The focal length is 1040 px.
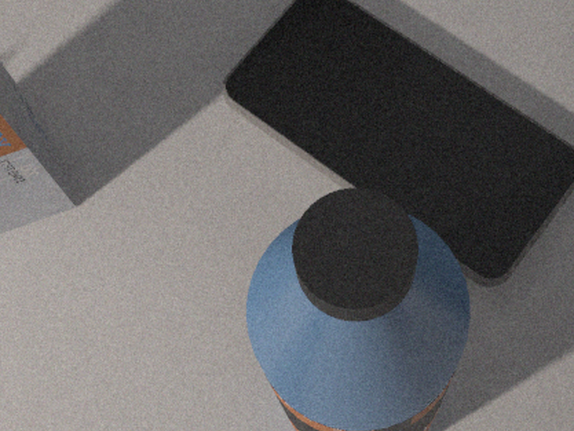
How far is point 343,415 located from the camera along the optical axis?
0.957 feet

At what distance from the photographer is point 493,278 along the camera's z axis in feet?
1.44

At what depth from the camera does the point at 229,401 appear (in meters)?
0.44

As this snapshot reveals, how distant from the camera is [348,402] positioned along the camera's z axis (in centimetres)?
28.7

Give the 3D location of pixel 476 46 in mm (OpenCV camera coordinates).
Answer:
(90, -80, 484)

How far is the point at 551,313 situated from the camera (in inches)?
17.36

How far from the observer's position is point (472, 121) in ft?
1.52

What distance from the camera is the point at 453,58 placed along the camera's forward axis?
0.48 m

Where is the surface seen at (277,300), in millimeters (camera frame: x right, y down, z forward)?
(-3, 23, 283)

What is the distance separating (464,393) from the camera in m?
0.43
